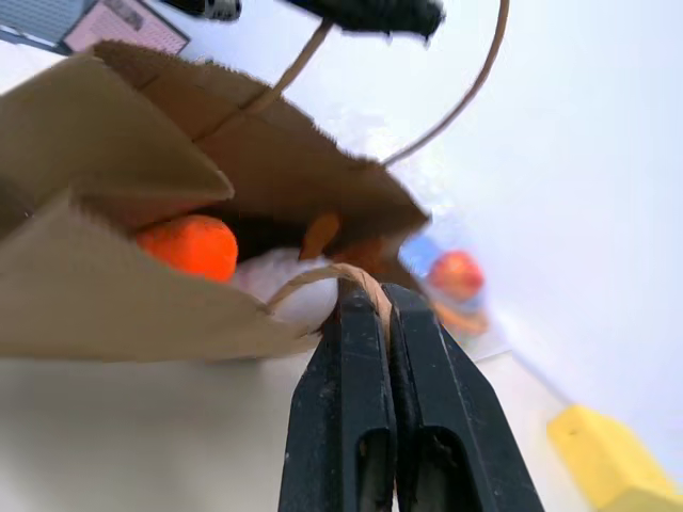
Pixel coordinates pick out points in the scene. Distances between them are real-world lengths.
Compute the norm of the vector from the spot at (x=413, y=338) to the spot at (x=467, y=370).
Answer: Approximately 10 mm.
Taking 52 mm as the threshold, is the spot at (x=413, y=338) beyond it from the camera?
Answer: Yes
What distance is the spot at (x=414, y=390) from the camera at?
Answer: About 62 mm from the camera.
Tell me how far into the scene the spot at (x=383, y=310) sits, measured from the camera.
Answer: 78 mm.
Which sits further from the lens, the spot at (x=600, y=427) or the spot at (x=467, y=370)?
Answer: The spot at (x=600, y=427).
